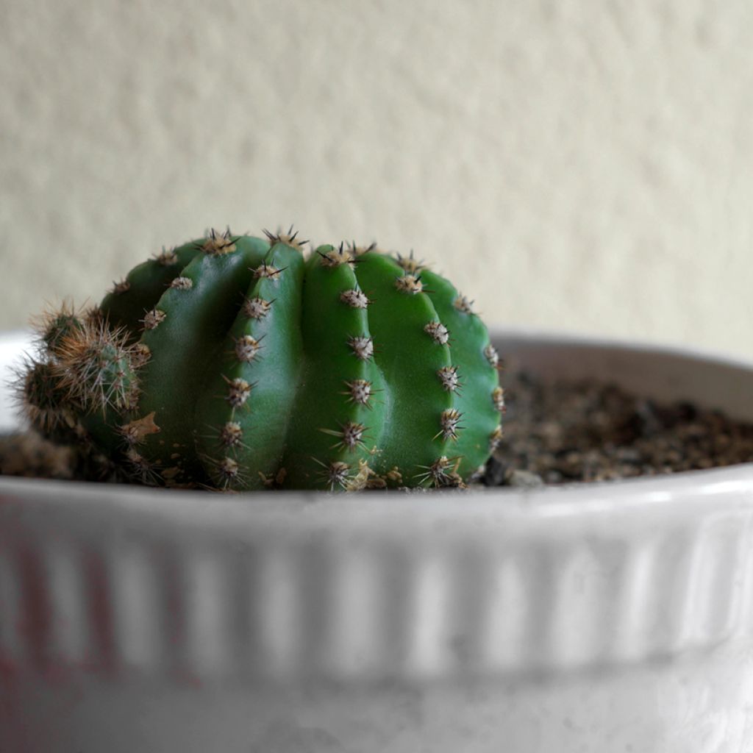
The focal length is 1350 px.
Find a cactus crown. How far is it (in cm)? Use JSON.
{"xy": [275, 371], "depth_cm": 22.3}
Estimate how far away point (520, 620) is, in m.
0.196
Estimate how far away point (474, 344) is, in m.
0.254
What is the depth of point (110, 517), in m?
0.188
